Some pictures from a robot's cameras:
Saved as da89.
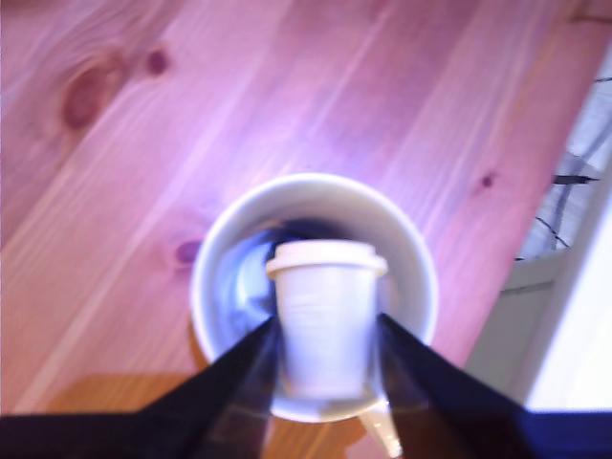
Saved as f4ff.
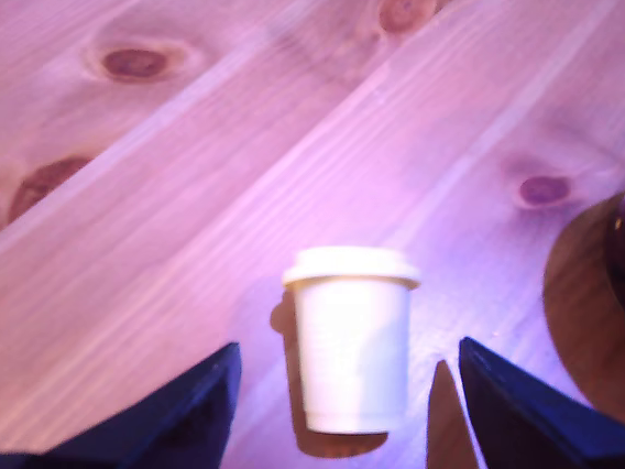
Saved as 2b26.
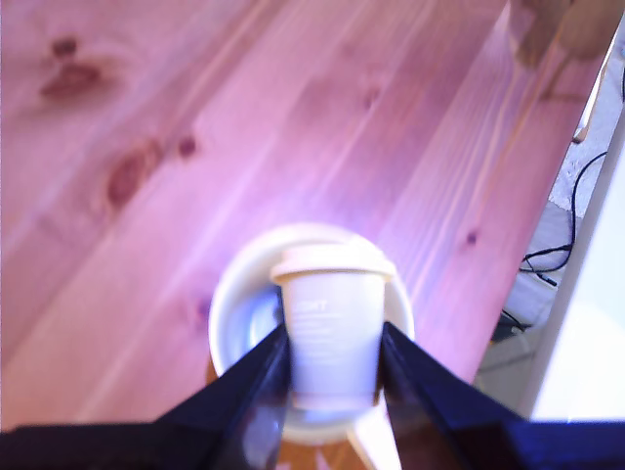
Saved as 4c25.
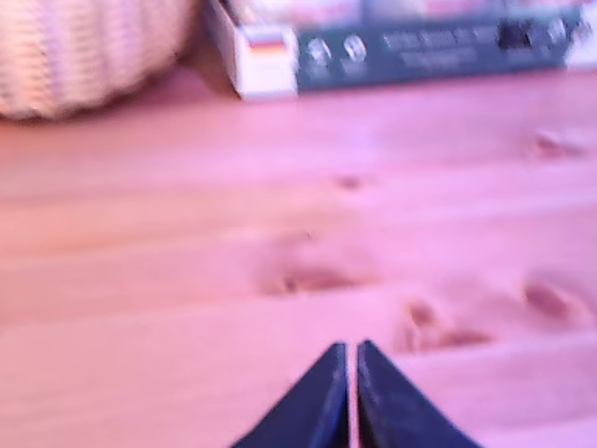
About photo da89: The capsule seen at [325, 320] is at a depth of 11.2 cm.
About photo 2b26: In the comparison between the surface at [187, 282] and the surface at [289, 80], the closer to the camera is the surface at [187, 282].
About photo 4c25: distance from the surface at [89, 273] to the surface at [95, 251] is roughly 1.6 cm
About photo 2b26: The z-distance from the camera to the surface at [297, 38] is 31.7 cm.
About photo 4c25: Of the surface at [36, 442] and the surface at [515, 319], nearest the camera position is the surface at [36, 442].
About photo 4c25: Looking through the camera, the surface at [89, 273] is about 37.0 cm away.
